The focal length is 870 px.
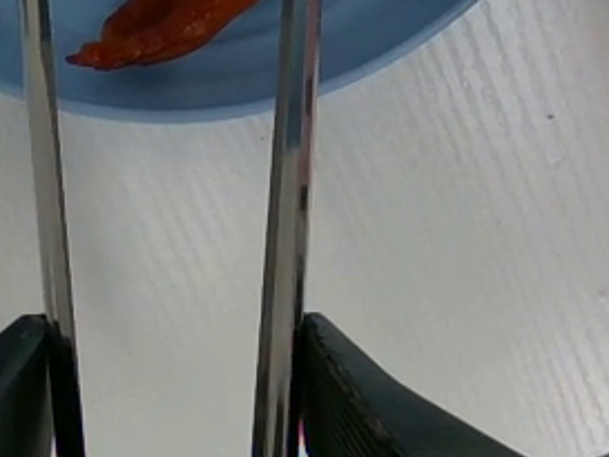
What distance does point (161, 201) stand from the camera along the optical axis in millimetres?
235

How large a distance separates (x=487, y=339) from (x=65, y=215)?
0.430ft

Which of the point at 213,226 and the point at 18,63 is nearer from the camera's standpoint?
the point at 18,63

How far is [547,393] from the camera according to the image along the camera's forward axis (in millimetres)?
284

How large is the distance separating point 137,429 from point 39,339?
13.9 cm

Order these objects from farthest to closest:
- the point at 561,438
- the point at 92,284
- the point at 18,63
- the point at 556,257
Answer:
the point at 561,438
the point at 556,257
the point at 92,284
the point at 18,63

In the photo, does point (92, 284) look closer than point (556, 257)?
Yes

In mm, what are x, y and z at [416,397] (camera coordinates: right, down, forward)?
(13, 20, 108)

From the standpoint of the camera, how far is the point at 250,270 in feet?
0.813

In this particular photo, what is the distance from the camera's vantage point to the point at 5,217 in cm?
22.8

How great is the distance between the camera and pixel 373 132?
240 mm

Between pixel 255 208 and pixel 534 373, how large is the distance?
105 millimetres

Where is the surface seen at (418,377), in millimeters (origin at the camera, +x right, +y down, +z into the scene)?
(33, 45, 273)

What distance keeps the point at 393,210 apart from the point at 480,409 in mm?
75

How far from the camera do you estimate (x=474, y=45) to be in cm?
23.7

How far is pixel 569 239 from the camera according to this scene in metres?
0.265

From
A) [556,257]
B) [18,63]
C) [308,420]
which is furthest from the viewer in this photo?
[556,257]

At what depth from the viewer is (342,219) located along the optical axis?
0.248 m

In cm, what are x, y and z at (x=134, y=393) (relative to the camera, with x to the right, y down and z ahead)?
(-5.1, 4.9, 25.6)

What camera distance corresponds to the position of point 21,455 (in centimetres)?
11.4

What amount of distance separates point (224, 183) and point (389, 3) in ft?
0.210

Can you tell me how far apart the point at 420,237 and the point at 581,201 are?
0.153 feet

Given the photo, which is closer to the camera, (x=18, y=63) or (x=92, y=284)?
(x=18, y=63)
